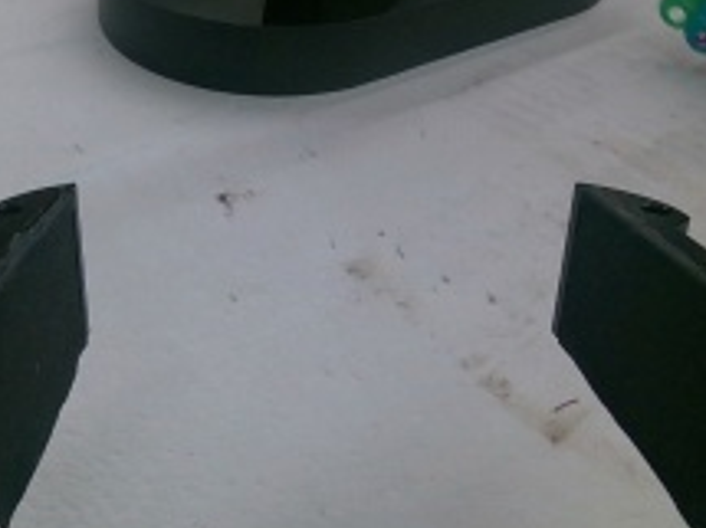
Estimate the distance between the camera and the spot at (x=353, y=40). I need it in cm. Answer in a sentence.
The scene depth at the spot at (x=353, y=40) is 27.7 centimetres.
Estimate, in the real 3D scene, the distance from the point at (x=21, y=231) to the spot at (x=353, y=40). I need it in cm. Answer in a sentence.
The point at (x=21, y=231) and the spot at (x=353, y=40) sit about 21.5 centimetres from each other.
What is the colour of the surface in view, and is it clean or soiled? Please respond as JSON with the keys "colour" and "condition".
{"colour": "white", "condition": "soiled"}
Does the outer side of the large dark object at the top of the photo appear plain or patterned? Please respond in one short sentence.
The outer side of the large dark object appears plain.
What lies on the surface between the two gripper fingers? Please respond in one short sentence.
Only small dark specks and brownish stains lie on the surface between the two gripper fingers.
how much further back is the point at (x=533, y=178) compared to the point at (x=244, y=277)
I need it in cm. Answer in a sentence.
The point at (x=533, y=178) is farther from the camera than the point at (x=244, y=277) by 5.4 centimetres.
